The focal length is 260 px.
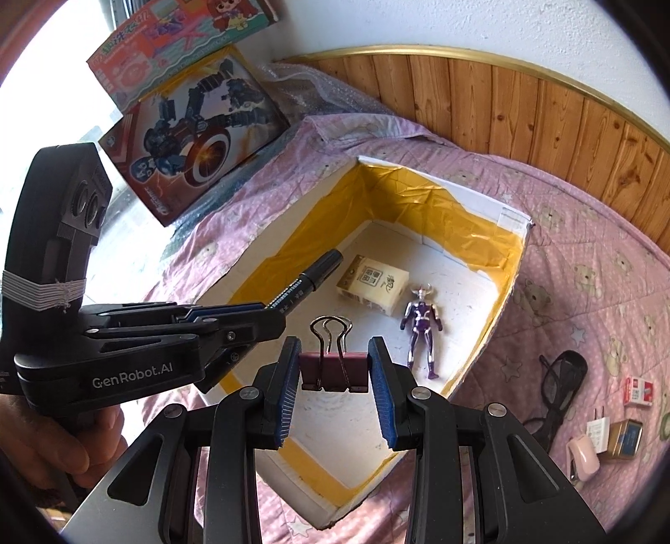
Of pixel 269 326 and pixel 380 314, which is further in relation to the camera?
pixel 380 314

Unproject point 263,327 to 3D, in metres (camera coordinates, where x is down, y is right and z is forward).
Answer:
(0.028, -0.039, 0.141)

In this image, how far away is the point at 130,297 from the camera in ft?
1.497

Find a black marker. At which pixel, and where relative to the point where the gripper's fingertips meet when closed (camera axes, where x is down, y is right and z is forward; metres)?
(310, 280), offset (-0.034, -0.015, 0.044)

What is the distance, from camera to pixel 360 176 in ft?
1.059

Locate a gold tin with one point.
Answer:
(626, 437)

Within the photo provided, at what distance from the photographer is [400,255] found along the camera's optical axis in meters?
0.349

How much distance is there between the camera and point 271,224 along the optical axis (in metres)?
0.266

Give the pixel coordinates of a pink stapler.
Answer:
(582, 458)

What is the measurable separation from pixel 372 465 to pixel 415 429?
0.205 meters

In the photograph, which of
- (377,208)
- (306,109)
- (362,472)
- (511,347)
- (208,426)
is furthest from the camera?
(306,109)

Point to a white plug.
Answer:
(599, 433)

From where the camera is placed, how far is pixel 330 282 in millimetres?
351

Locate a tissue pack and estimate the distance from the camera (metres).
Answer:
(373, 289), 0.300 metres

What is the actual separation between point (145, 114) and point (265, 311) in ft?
2.174

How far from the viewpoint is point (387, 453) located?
21.4cm

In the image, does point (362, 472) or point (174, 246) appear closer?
point (362, 472)

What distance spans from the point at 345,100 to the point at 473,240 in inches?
19.03

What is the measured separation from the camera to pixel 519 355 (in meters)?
0.228

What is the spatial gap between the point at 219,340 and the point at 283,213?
184 mm

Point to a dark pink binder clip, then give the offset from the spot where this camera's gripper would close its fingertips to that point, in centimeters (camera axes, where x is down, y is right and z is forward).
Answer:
(335, 370), offset (0.6, 0.1, -1.7)

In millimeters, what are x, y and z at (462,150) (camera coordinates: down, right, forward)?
(-277, 285, 464)

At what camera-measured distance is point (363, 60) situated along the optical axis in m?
0.446
